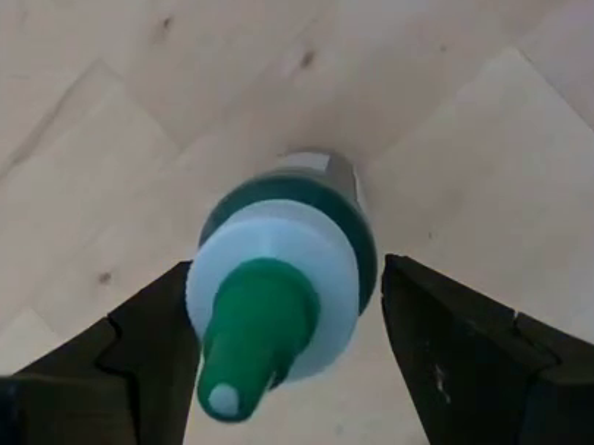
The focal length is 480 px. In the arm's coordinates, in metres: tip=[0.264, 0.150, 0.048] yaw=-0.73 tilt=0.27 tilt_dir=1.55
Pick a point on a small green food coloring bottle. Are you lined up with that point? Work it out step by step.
Small green food coloring bottle: at (284, 270)
Spot straight below the gripper: (289, 268)
Offset right in the picture ≈ 0.002 m
Offset up in the picture ≈ 0.010 m
Picture right, in the arm's axes = (cos(yaw), sin(yaw)) = (cos(-0.73), sin(-0.73)) = (0.745, -0.667)
Picture up, in the arm's axes = (-sin(yaw), cos(yaw)) = (0.667, 0.745)
Move = offset right × picture right + offset up × picture up = 0.002 × (0.745, -0.667) + 0.010 × (0.667, 0.745) = (0.008, 0.006) m
New position = tip + move = (0.264, 0.150) + (0.008, 0.006) = (0.272, 0.156) m
Length of the move = √(0.008² + 0.006²) = 0.010 m
Lined up (within 0.02 m)? 0.010 < 0.02, so yes
